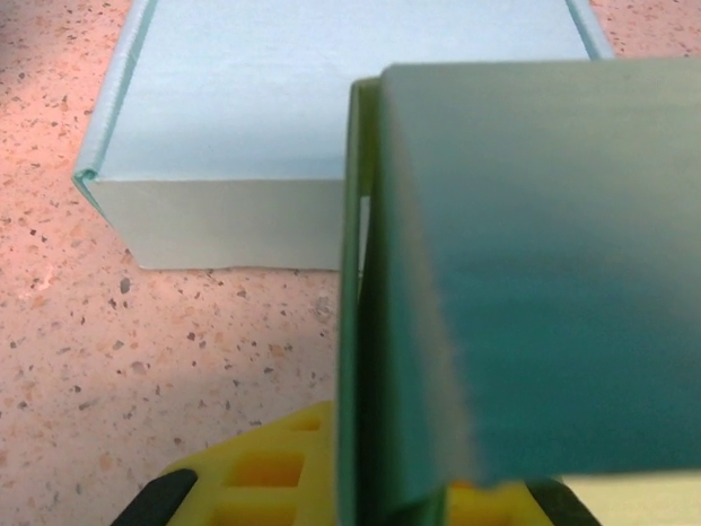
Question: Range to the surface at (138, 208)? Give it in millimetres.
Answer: 118

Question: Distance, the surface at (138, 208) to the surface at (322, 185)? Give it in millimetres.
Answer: 50

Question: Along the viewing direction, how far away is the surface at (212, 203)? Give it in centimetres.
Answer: 11.7

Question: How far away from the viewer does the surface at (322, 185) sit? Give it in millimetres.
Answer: 112

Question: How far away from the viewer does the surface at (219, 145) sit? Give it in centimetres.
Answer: 11.5

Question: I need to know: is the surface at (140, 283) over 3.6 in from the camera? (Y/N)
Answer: Y

